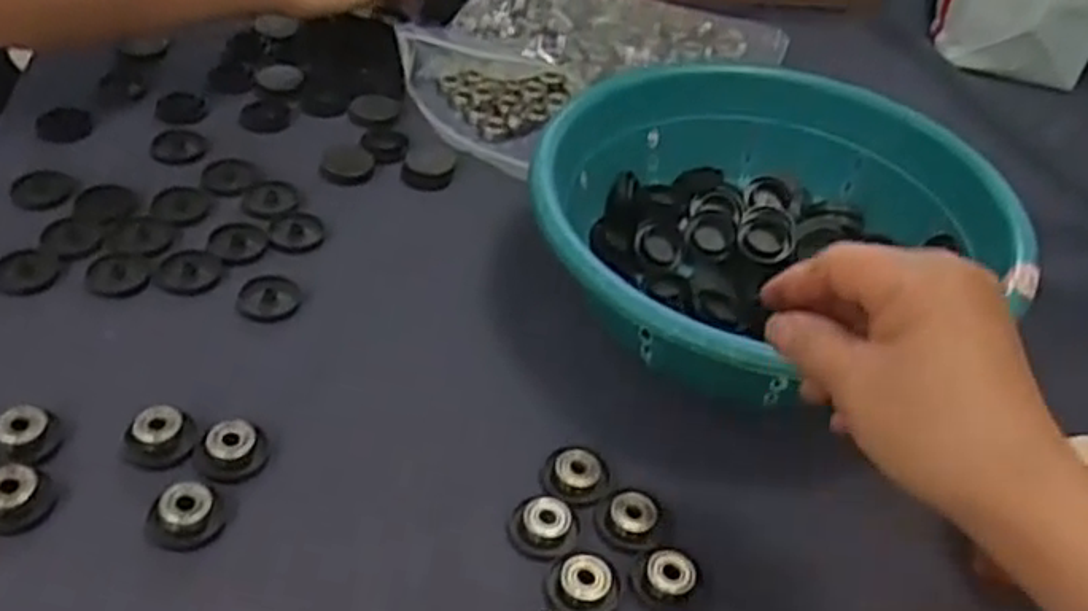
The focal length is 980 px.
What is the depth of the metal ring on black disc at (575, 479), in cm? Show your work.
Endpoints: (540, 475), (608, 475)
Real size ≈ 3.2 cm
Size in the image = 608 - 540 = 68 px
Distance from the camera = focal length × real size / size in the image = 980 × 3.2 / 68 = 46.1 cm
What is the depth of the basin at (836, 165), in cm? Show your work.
Endpoints: (540, 228), (1034, 228)
Real size ≈ 28.1 cm
Size in the image = 1034 - 540 = 494 px
Distance from the camera = focal length × real size / size in the image = 980 × 28.1 / 494 = 55.7 cm
